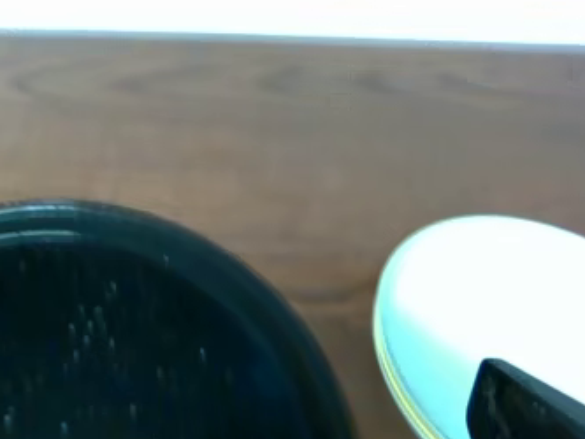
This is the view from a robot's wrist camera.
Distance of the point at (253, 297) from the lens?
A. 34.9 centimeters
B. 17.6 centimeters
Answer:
A
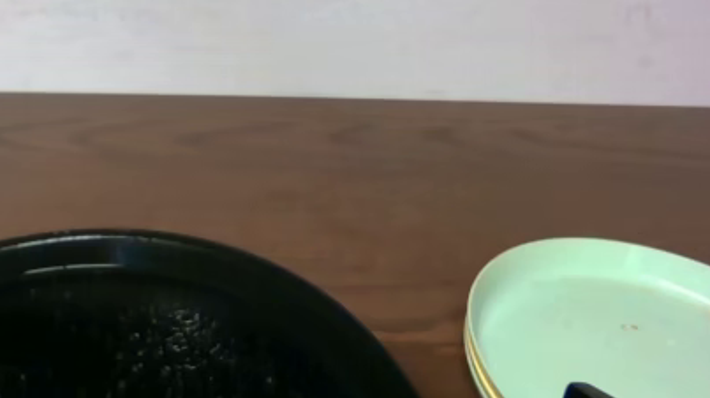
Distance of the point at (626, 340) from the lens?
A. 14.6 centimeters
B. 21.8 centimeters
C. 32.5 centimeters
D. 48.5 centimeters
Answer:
C
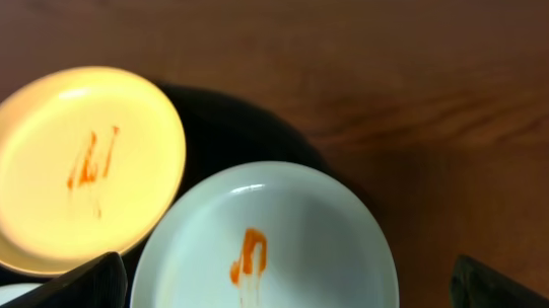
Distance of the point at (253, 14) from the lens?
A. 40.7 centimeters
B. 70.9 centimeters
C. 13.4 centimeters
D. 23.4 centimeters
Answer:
A
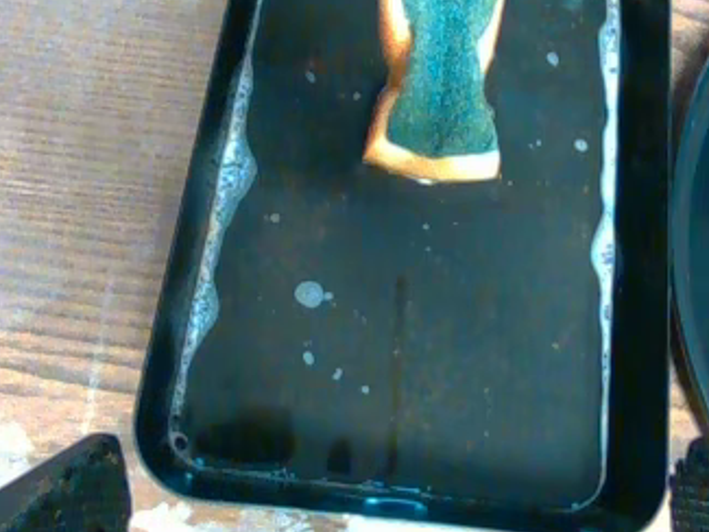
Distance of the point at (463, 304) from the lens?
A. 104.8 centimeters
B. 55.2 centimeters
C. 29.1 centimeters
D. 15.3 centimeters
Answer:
C
